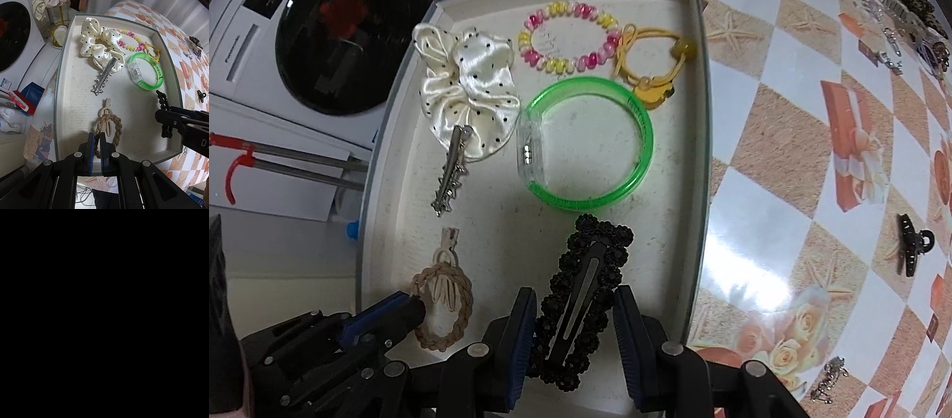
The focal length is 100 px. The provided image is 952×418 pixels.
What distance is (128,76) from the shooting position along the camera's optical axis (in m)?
0.167

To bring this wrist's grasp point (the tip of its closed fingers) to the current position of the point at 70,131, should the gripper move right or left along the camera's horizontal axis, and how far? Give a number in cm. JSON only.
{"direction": "left", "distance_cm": 4.0}

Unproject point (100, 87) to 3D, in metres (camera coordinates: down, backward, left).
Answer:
(-0.026, -0.150, 0.005)

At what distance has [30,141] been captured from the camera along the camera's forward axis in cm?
12.7

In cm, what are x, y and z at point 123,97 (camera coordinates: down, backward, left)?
(-1.1, -15.8, -3.1)

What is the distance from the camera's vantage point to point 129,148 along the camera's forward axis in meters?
0.146

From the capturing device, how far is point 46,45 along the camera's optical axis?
757 millimetres

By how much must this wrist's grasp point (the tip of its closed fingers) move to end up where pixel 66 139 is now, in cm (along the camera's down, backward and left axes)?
(1.0, -0.3, 4.6)

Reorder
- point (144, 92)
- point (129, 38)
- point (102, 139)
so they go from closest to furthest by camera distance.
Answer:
point (102, 139)
point (144, 92)
point (129, 38)

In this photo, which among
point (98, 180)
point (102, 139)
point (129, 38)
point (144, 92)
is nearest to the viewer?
point (102, 139)

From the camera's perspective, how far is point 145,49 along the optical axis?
19.1 centimetres

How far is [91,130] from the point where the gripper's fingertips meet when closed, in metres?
0.015

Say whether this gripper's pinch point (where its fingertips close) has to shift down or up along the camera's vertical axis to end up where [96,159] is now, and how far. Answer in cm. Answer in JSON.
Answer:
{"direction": "down", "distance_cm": 4.3}

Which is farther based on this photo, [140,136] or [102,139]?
[140,136]

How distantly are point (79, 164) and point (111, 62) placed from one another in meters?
0.138

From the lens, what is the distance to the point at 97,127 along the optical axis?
13.5cm

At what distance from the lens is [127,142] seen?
0.147 meters

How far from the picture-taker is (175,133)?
154 millimetres

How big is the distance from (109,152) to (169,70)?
0.202 m

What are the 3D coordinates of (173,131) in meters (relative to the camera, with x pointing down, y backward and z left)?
(0.051, -0.161, -0.141)

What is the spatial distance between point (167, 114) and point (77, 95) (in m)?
0.134

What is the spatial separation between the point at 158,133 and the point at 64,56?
210 millimetres

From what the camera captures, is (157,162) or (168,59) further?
(168,59)

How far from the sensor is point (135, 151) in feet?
0.482

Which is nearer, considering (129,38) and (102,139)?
(102,139)

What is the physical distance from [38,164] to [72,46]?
0.741ft

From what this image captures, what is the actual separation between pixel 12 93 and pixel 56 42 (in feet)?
2.021
